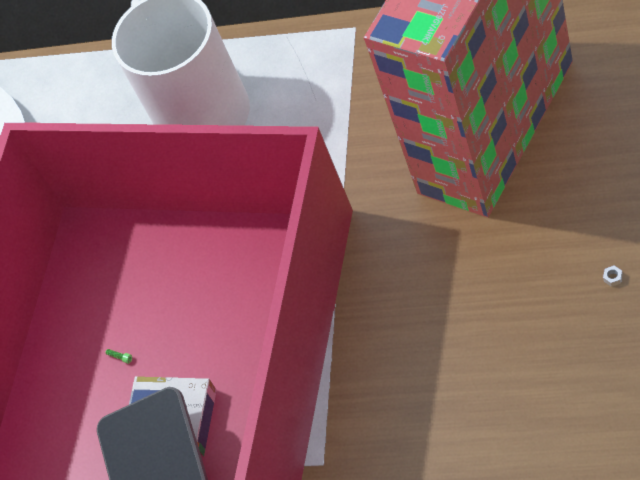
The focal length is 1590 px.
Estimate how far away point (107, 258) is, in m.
1.31
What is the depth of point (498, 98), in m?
1.19
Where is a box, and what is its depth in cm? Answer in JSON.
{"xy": [467, 88], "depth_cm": 112.7}
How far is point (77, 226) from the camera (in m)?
1.34
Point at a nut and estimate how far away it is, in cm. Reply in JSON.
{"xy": [612, 271], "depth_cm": 119.6}
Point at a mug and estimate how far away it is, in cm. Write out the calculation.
Location: (189, 83)
Endpoints: (133, 88), (224, 46)
Span in the image = √((224 - 133)² + (88 - 46)²) = 100 px
Real span ≈ 8.2 cm
Depth = focal length · real span / span in the image = 1590 · 8.2 / 100 = 130.4 cm
